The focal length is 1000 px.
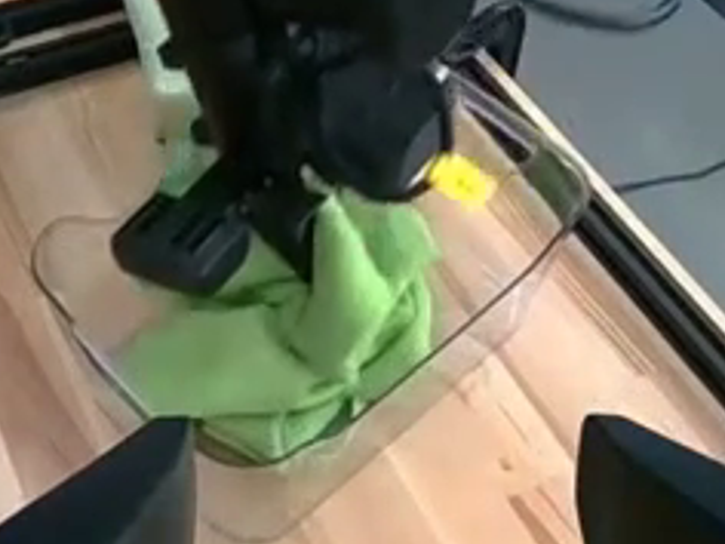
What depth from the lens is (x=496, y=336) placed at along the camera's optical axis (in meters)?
0.587

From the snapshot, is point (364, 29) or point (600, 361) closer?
point (364, 29)

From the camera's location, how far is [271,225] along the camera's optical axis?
43.5cm

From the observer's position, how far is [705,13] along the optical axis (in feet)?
7.268

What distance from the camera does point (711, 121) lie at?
200.4 cm

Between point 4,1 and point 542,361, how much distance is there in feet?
1.530

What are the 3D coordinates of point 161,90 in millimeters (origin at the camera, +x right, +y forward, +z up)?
(-116, 567, 104)

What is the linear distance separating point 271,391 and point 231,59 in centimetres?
16.2

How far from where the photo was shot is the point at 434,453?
536 millimetres

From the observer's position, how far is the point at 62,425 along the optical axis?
52.5 cm

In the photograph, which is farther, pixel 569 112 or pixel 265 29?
pixel 569 112

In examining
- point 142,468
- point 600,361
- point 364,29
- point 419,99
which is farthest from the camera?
point 600,361

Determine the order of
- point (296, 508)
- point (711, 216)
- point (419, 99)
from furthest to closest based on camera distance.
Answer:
point (711, 216) > point (296, 508) > point (419, 99)

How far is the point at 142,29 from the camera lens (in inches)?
23.21

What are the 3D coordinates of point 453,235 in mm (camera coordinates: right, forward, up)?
(56, 633, 23)

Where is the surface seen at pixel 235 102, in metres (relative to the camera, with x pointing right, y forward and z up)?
(-0.052, 0.402, 0.068)

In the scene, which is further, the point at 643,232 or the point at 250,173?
the point at 643,232

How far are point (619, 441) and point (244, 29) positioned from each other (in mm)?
306

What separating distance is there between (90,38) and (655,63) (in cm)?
163.2

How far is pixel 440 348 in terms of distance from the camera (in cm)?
57.5

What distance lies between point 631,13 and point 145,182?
1.792m

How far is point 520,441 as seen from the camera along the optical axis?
0.545 m

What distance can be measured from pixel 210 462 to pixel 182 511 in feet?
1.443
